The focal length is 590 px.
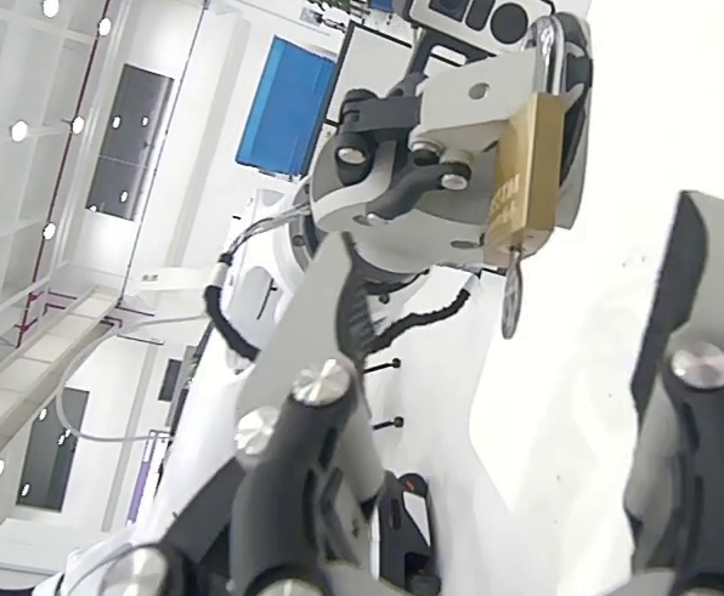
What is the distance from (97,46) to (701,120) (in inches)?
271.66

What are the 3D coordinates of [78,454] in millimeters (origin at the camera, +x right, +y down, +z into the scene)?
(-2602, 1435, 6077)

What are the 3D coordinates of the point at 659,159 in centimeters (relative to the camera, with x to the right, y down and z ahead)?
(21.7, -10.1, 38.2)

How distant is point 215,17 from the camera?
243.82 inches

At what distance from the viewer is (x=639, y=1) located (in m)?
0.44

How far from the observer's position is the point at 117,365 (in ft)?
20.56

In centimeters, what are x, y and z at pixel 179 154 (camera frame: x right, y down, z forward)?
(-192.6, -158.6, 657.2)

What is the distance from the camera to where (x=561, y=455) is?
17.83 inches

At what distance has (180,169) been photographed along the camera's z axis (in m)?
6.61

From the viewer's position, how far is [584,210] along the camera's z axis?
0.48 metres

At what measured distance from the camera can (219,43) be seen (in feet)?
20.57

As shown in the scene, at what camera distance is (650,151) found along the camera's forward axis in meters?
0.40

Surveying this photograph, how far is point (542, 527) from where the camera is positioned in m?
0.47
